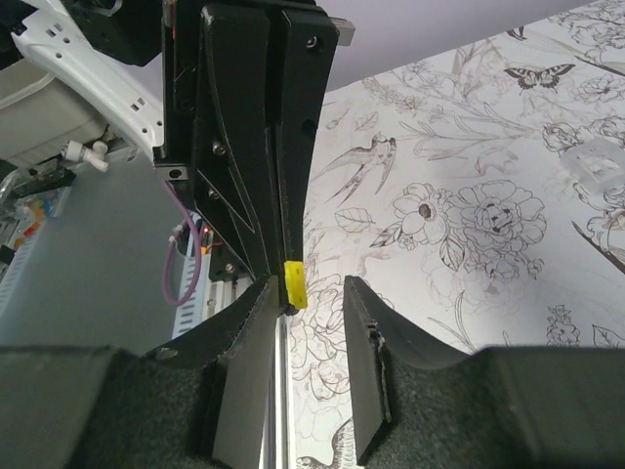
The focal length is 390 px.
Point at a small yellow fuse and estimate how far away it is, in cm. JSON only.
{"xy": [294, 268], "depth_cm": 16.4}
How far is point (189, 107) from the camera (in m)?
0.168
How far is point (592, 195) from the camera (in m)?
0.423
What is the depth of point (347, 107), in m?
0.658
